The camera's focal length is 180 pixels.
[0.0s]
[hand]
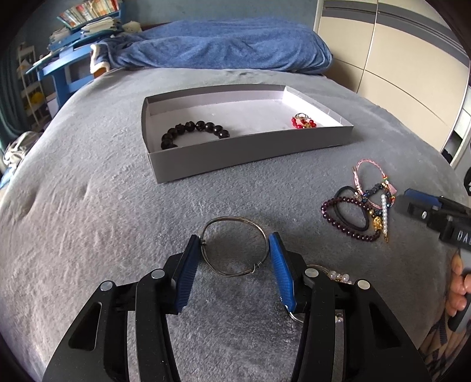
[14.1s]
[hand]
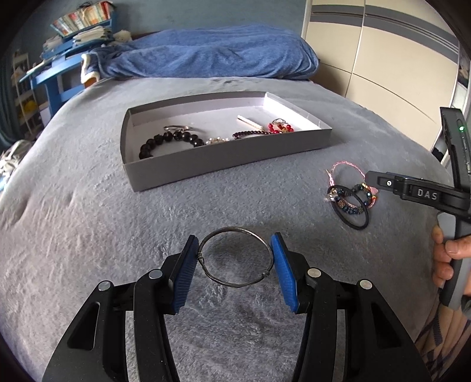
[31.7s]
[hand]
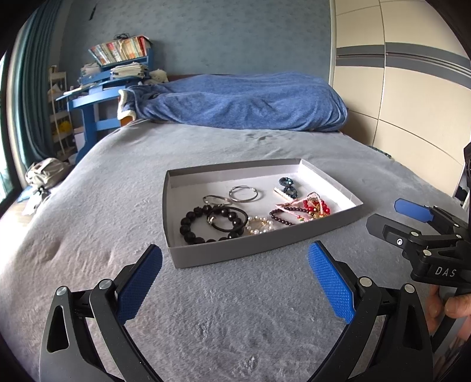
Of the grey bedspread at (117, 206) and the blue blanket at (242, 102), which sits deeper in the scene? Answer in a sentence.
Of the grey bedspread at (117, 206) and the blue blanket at (242, 102), the camera is farther from the blue blanket.
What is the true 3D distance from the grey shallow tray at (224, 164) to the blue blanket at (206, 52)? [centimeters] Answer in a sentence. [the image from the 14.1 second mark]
The distance from the grey shallow tray at (224, 164) to the blue blanket at (206, 52) is 90.4 centimetres.
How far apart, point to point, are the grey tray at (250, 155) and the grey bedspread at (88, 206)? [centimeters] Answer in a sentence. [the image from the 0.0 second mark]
The straight-line distance between the grey tray at (250, 155) and the grey bedspread at (88, 206) is 17.5 centimetres.
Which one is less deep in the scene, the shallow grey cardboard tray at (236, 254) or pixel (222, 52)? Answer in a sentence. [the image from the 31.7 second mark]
When the shallow grey cardboard tray at (236, 254) and pixel (222, 52) are compared by distance to the camera, the closer is the shallow grey cardboard tray at (236, 254).
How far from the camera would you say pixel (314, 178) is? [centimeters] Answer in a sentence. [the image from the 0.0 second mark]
Pixel (314, 178) has a depth from the camera of 18.7 centimetres.
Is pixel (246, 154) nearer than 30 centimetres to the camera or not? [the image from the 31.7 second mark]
no
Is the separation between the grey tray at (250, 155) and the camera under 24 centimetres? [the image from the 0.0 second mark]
yes
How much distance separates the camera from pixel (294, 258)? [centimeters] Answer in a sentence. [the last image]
Along the camera's viewing axis, pixel (294, 258) is 19.7 centimetres out.
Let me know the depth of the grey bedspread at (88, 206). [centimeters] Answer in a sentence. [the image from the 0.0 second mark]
The depth of the grey bedspread at (88, 206) is 13.6 centimetres.
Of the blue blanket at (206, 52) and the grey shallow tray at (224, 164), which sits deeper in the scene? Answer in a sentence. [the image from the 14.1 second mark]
Comparing the grey shallow tray at (224, 164) and the blue blanket at (206, 52), the more distant object is the blue blanket.
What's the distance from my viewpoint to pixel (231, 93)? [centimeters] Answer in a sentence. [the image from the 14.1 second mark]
Pixel (231, 93) has a depth from the camera of 32.9 centimetres.
